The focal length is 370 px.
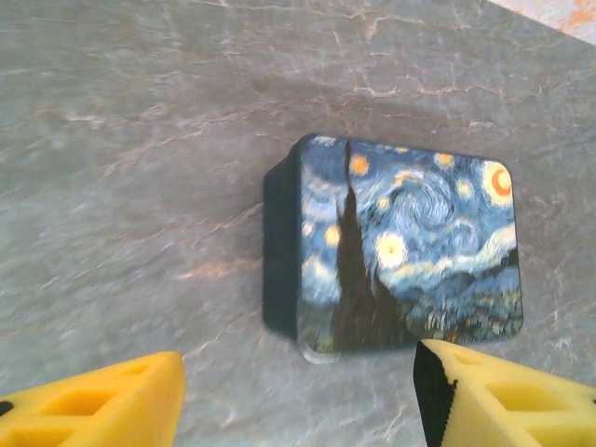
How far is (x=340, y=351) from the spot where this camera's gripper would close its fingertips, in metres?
0.116

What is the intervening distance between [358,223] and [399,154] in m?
0.056

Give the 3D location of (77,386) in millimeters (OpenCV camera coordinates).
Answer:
(-43, 33, 73)

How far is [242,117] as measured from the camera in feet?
0.906

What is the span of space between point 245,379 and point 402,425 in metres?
0.141

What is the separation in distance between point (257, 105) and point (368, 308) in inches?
6.78

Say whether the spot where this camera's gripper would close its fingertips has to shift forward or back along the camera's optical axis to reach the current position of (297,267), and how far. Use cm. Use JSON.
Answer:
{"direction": "forward", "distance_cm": 10.7}

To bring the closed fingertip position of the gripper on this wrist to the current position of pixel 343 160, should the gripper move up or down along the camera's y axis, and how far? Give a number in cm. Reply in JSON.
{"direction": "up", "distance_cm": 7.2}

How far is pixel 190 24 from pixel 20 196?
0.166 metres

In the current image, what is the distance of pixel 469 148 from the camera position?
0.361 meters

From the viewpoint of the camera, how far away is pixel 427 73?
0.353m

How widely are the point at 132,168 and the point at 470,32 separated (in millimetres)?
365

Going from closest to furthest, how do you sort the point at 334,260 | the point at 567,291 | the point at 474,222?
the point at 334,260 < the point at 474,222 < the point at 567,291

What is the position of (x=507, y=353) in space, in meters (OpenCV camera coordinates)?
(0.205, 0.123, 0.347)

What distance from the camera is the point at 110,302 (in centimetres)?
22.9

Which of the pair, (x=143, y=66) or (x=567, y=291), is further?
(x=567, y=291)

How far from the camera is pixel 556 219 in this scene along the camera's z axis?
39.7 centimetres

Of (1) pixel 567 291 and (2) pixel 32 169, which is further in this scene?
(1) pixel 567 291

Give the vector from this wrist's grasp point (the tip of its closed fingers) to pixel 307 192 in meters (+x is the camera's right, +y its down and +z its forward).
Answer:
(0.007, -0.053, 0.112)

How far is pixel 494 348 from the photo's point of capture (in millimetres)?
341

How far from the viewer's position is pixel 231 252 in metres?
0.261

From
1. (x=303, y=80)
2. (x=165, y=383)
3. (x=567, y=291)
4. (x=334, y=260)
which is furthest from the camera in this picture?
(x=567, y=291)

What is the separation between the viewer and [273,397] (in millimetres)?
259

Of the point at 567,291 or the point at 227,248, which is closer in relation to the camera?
the point at 227,248

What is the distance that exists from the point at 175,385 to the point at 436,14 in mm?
413

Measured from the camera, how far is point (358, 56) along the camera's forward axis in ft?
1.063

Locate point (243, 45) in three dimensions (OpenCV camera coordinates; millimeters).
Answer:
(-39, -140, 284)
